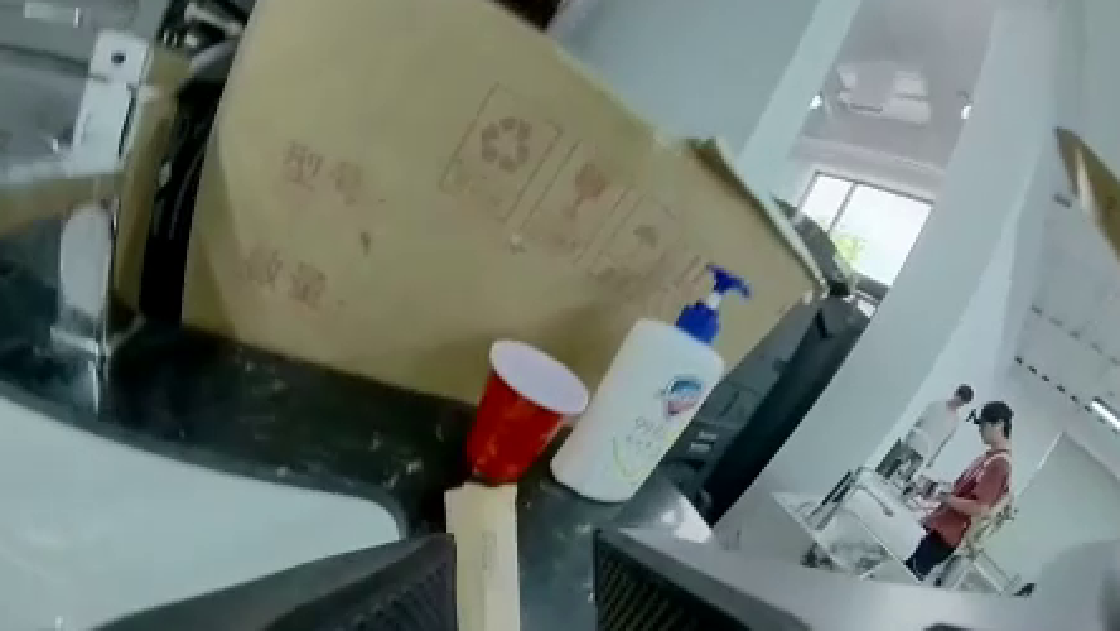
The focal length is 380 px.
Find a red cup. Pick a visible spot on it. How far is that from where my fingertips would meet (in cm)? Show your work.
Where the fingertips would meet: at (545, 531), depth ≈ 11.0 cm
Red cup: at (525, 415), depth ≈ 23.9 cm
Ahead = object depth − fingertip depth = 23.9 − 11.0 = 12.9 cm
Right of the fingertips ≈ -0.4 cm
Down from the fingertips ≈ -1.6 cm
Distance = √(ahead² + right² + down²) = √(12.9² + (-0.4)² + (-1.6)²) = 13.0 cm
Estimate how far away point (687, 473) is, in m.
1.020
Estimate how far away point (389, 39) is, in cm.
17.1
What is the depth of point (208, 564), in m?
0.129
